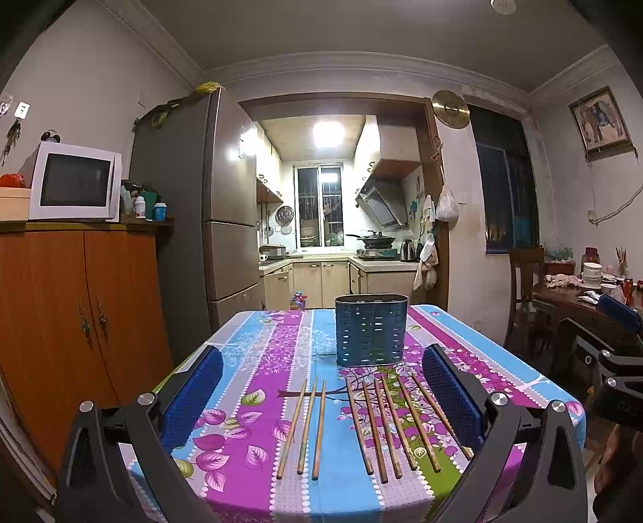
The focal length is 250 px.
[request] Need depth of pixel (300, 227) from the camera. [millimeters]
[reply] Roughly 3906 millimeters
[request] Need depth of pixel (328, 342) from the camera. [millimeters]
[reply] Roughly 629 millimeters
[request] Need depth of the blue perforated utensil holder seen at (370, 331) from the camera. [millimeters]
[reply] Roughly 478 millimeters
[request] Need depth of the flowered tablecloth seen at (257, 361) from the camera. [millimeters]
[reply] Roughly 522 millimeters
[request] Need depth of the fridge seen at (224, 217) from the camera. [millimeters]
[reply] Roughly 1081 millimeters
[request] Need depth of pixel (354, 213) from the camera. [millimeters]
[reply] Roughly 3741 millimeters
